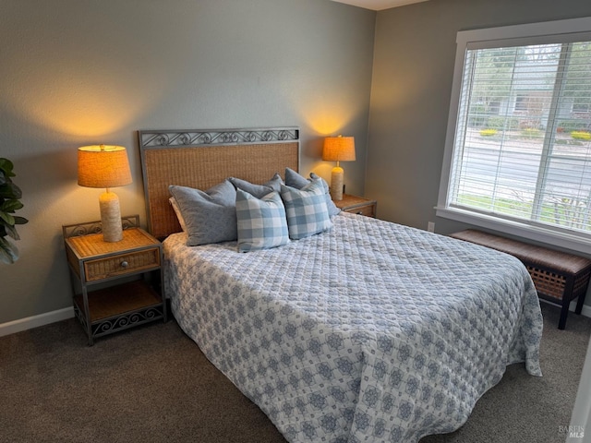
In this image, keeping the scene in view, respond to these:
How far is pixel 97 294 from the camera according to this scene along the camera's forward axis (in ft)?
9.86

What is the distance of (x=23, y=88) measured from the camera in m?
2.51

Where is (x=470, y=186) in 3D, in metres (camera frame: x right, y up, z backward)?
(1.67, 0.33, -3.82)

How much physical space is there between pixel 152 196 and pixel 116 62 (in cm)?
98

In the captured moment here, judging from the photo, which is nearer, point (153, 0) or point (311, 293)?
point (311, 293)

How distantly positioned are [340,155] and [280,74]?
960mm

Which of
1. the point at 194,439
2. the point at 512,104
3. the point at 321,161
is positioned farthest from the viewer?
the point at 321,161

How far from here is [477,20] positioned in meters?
3.49

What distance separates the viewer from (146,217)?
3.16 m

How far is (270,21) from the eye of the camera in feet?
11.4

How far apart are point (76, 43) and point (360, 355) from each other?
8.55ft

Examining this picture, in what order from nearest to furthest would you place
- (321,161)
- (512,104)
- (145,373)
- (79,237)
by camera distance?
(145,373), (79,237), (512,104), (321,161)

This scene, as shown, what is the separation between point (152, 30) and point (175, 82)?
0.38 m

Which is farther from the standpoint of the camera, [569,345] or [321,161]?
[321,161]

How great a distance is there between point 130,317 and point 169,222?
0.81m

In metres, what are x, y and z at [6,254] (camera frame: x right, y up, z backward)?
(-1.62, -0.18, -2.24)

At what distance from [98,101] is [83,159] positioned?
1.66ft

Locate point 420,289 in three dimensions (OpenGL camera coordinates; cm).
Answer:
(68, -37, -216)

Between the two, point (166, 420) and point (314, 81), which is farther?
point (314, 81)

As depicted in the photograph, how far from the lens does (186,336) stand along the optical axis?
110 inches

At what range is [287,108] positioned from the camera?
12.5 feet

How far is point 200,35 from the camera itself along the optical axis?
312 centimetres

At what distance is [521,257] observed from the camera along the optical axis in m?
3.13
